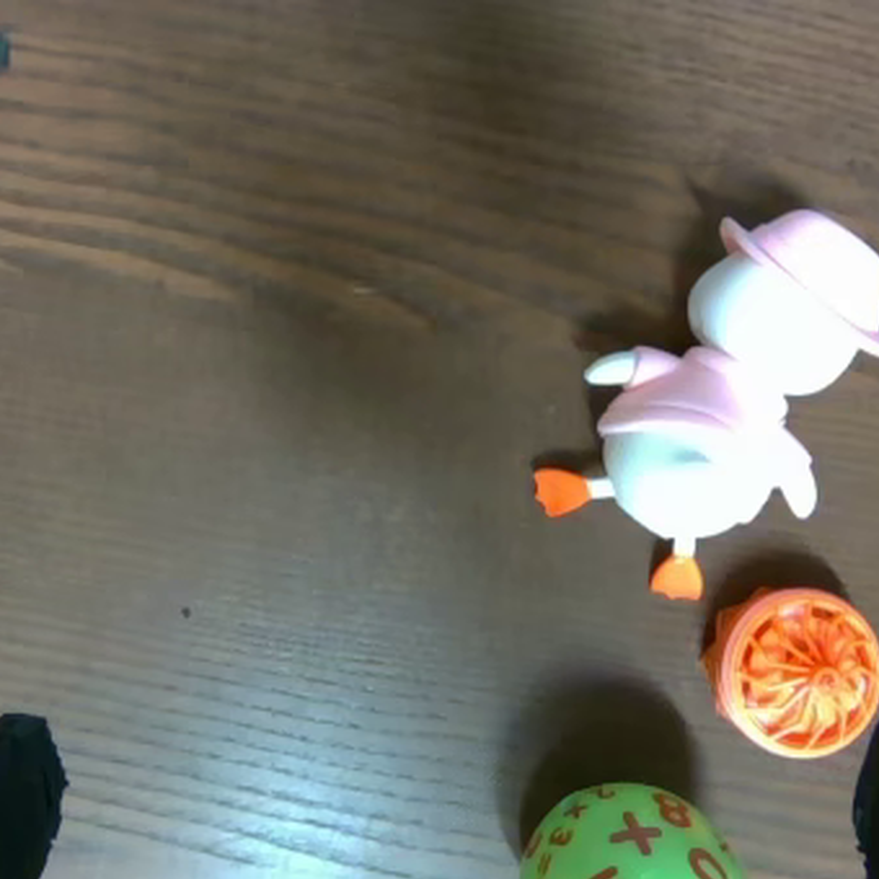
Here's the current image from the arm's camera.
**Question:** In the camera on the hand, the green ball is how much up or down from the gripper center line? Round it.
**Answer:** Approximately 12 cm down.

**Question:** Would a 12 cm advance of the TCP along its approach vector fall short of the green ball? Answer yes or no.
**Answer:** No.

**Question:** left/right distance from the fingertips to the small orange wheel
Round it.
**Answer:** Probably 11 cm to the right.

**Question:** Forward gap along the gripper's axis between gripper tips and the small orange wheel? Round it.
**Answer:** 13 cm more.

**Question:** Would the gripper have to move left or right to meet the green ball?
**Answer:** right

